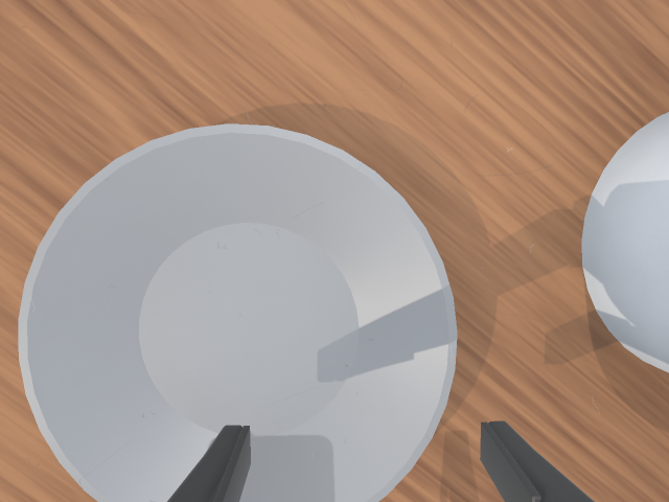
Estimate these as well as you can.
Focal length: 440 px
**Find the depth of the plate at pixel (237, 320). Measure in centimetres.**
Around 17.1 centimetres.

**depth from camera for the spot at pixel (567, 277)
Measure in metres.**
Maybe 0.180 metres.

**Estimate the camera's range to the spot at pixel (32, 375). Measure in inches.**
Roughly 6.0 inches.

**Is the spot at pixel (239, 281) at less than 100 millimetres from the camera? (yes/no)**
No

